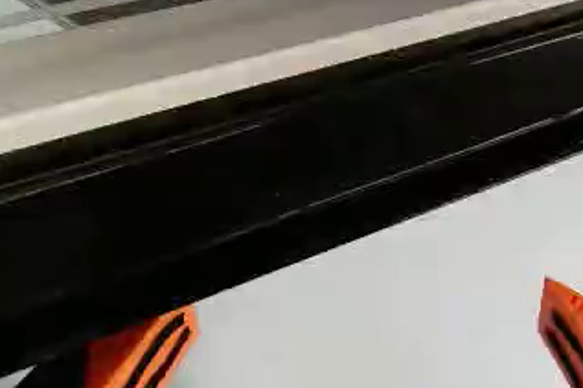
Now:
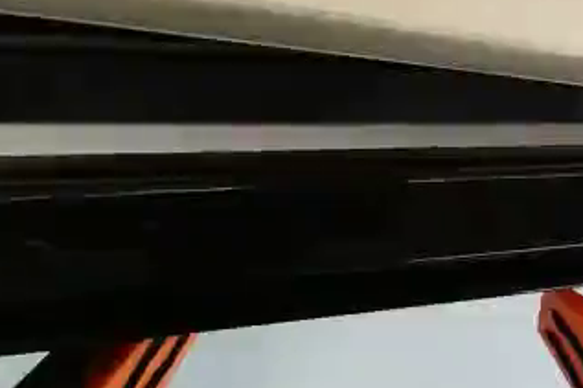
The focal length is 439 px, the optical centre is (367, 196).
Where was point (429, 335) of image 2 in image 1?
[364, 268]
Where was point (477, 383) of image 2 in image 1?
[408, 318]
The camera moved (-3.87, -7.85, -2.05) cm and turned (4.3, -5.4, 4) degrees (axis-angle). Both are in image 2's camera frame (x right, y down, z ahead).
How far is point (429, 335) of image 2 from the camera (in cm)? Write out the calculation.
In image 1: (364, 268)
Lens distortion: small
Without the rotation = (364, 268) rotated by (-4.3, 5.4, -4) degrees = (412, 301)
Parallax in y = 301 − 335 = -34 px
Pixels from centre = 301 − 196 = 105 px
Depth = (focal length × move down − pixels from centre × move ahead) ÷ parallax = (439 × (-7.85) − 105 × (-2.05)) ÷ (-34) = (-3446.15 − (-215.25)) ÷ (-34) = -3230.9 ÷ (-34) = 95.0 cm
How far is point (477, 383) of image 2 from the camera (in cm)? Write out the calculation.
In image 1: (408, 318)
Lens distortion: small
Without the rotation = (408, 318) rotated by (-4.3, 5.4, -4) degrees = (462, 352)
Parallax in y = 352 − 383 = -31 px
Pixels from centre = 352 − 196 = 156 px
Depth = (focal length × move down − pixels from centre × move ahead) ÷ parallax = (439 × (-7.85) − 156 × (-2.05)) ÷ (-31) = (-3446.15 − (-319.8)) ÷ (-31) = -3126.35 ÷ (-31) = 100.8 cm
